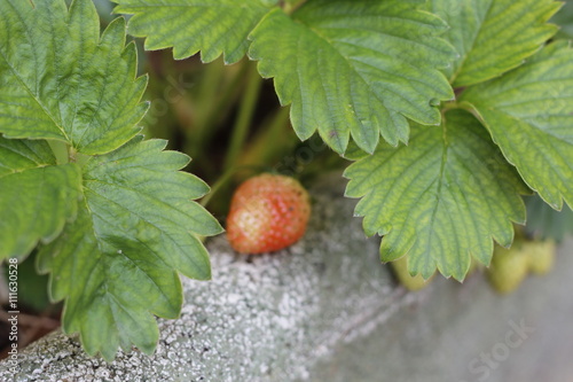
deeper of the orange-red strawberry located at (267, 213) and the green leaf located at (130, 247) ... The orange-red strawberry.
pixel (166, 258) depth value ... 228 mm.
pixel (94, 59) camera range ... 237 mm.
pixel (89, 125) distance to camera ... 237 mm.
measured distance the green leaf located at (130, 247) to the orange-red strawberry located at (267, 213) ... 52 mm.
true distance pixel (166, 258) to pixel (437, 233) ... 75 mm.
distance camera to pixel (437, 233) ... 249 mm.
